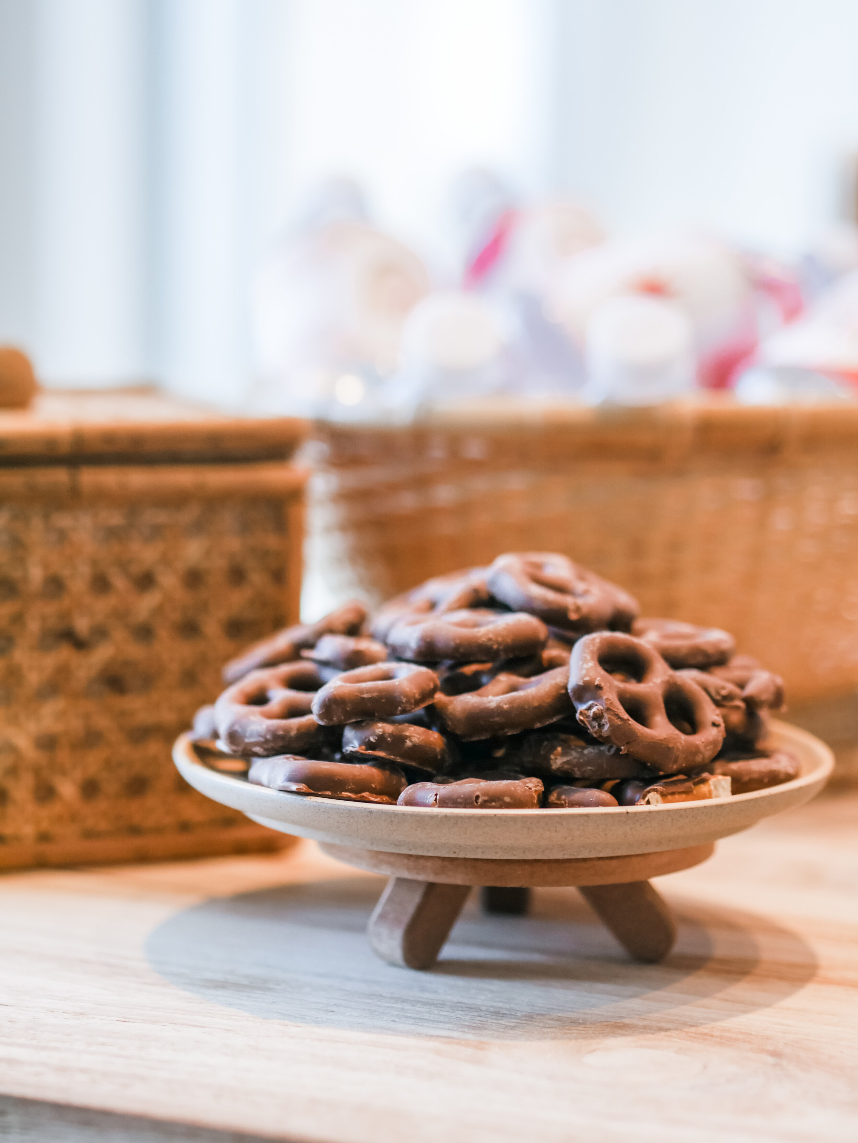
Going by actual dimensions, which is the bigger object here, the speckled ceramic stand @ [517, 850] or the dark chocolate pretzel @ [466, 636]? speckled ceramic stand
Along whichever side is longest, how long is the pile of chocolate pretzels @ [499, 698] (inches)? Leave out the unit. 7.3
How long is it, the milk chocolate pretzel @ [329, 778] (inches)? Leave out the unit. 1.9
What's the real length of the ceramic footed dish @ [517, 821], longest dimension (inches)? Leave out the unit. 7.5
